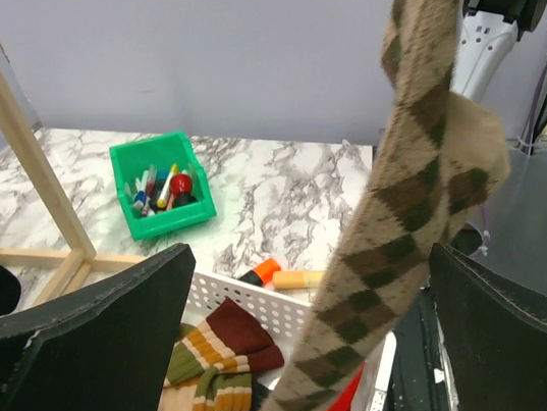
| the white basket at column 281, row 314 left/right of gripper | Left. |
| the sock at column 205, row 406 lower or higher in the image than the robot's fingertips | Lower. |
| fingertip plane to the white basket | 105 mm. |
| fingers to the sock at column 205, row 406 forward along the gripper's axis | 12 mm. |
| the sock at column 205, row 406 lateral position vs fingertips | Left by 110 mm. |
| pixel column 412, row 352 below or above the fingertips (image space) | Below. |
